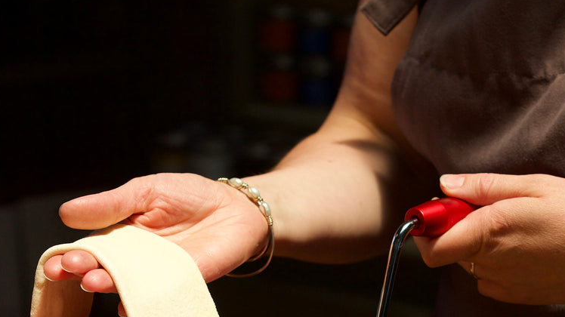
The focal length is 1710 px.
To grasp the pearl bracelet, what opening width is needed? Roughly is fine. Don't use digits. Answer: Sixty-one millimetres
